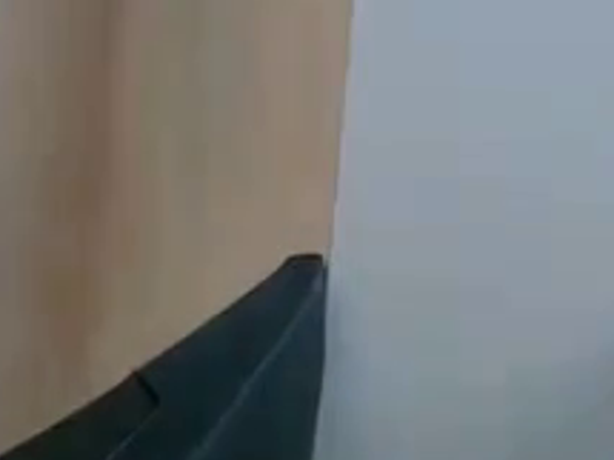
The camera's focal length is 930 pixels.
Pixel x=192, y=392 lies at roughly 73 millimetres from the camera.
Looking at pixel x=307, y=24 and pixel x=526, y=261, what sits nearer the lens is pixel x=526, y=261.
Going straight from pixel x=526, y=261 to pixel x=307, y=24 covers 130 millimetres.
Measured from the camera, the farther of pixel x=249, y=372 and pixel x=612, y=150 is pixel x=612, y=150.
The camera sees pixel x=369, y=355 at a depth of 93 millimetres.
